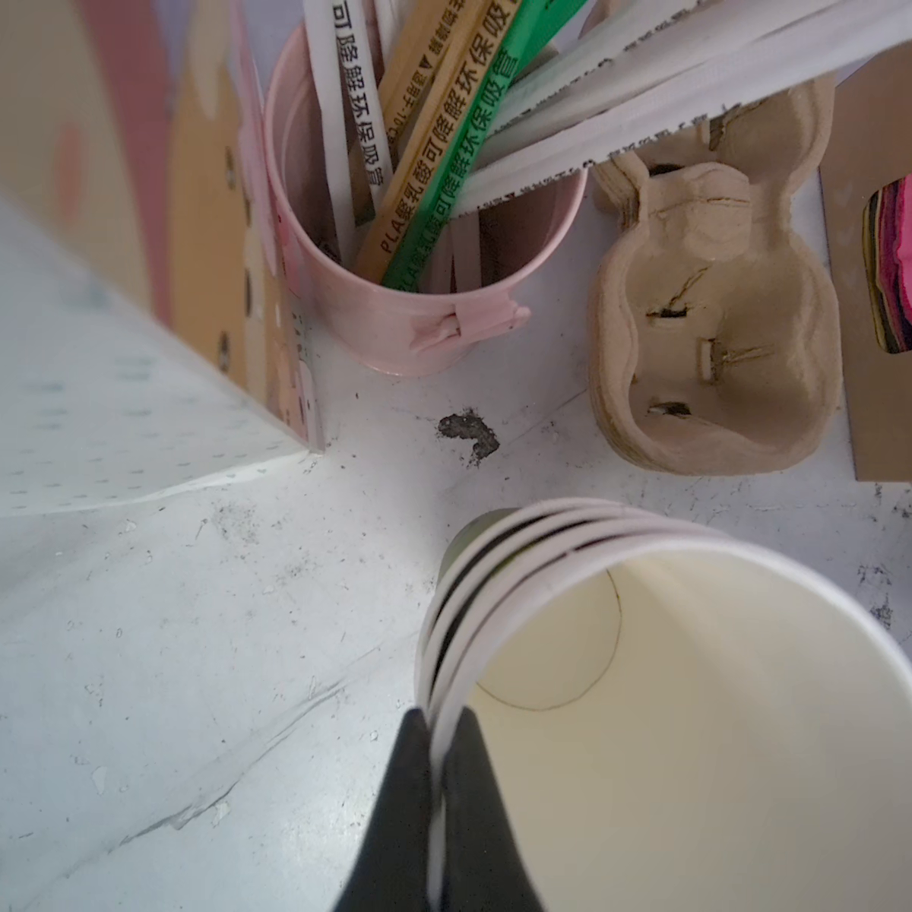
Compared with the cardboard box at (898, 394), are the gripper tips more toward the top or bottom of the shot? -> The gripper tips are closer to the bottom edge than the cardboard box at (898, 394).
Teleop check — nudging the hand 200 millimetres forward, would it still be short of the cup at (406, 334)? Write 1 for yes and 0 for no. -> 0
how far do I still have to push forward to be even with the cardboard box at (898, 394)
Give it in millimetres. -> Close to 180 millimetres.
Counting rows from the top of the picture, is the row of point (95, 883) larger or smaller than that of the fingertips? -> The row number is larger for point (95, 883).
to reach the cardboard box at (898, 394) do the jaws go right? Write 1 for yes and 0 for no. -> 1
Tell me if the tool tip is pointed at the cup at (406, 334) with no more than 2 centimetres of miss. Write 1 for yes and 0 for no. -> 0
